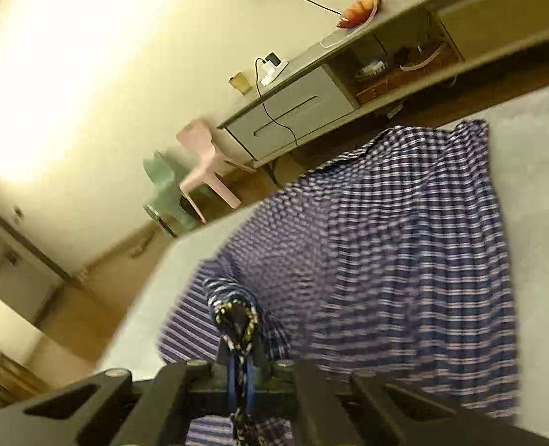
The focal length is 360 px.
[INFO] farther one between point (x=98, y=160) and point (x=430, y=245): point (x=98, y=160)
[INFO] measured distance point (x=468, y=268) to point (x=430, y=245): 0.05 meters
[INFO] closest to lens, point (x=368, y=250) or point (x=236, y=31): point (x=368, y=250)
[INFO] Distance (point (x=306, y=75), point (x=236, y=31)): 0.57 meters
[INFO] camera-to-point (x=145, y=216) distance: 3.09 meters
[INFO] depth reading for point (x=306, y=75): 1.42 meters
